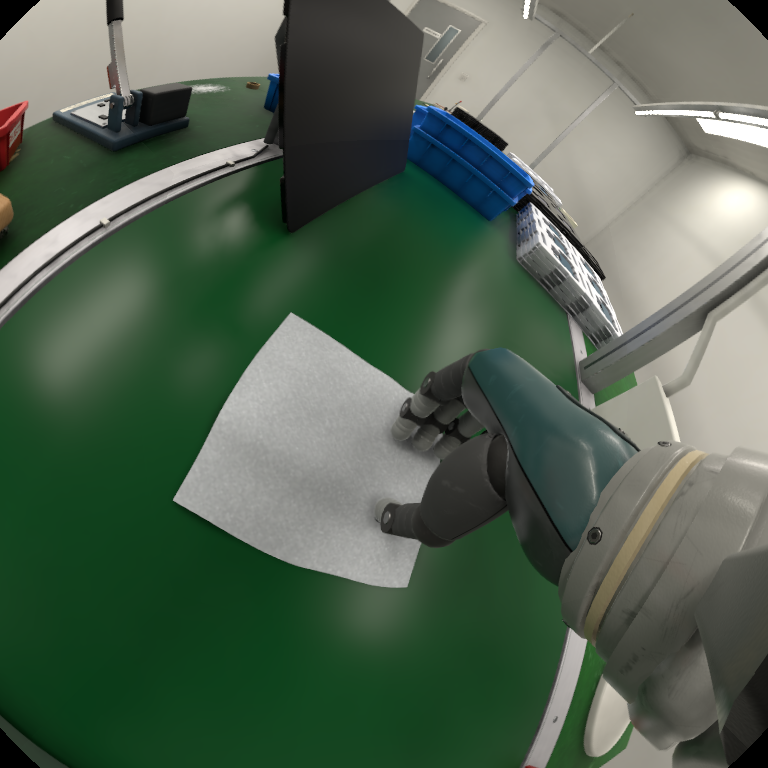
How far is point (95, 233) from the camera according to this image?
147 mm

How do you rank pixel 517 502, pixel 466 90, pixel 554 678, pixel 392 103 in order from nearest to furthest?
pixel 517 502 → pixel 554 678 → pixel 392 103 → pixel 466 90

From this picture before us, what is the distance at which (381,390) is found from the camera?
0.728ft

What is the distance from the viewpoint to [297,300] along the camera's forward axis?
221 millimetres

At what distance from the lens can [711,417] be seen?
100.7 cm

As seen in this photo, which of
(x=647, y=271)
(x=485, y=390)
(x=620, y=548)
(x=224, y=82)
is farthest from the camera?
(x=647, y=271)

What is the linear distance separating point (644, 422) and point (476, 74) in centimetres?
413.7

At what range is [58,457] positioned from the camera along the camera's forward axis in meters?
0.095

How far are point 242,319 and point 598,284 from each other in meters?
0.864

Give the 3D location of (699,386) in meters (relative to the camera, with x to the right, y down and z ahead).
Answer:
(1.865, 0.015, 1.157)

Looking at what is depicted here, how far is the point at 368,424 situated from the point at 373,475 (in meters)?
0.034

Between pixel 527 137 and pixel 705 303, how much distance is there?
384.6 cm

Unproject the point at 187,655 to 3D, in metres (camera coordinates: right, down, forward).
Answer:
(-0.097, 0.133, 0.088)

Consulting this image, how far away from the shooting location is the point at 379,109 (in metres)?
0.283

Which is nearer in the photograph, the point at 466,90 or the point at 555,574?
the point at 555,574

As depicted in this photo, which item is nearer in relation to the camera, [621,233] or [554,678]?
[554,678]

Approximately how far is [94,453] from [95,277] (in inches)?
4.93

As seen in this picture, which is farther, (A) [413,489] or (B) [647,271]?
(B) [647,271]

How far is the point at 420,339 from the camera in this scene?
27.0 cm

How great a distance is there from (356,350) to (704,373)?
215.0cm

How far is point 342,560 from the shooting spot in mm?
154

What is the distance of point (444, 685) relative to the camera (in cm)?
13.6

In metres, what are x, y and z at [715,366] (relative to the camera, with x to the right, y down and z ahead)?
(1.966, -0.104, 1.082)
